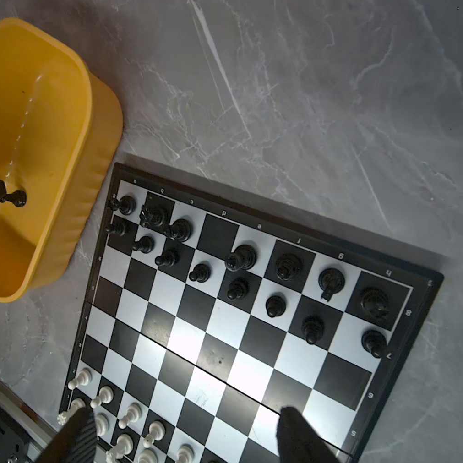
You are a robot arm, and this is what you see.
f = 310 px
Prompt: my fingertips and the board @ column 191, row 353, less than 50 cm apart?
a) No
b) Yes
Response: b

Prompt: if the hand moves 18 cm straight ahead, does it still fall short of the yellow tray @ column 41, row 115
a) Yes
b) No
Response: a

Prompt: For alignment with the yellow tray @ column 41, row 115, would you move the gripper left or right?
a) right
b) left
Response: b

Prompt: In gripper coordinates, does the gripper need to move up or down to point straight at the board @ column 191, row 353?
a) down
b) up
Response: a

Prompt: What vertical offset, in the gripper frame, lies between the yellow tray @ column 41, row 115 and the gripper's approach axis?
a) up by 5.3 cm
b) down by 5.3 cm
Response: a

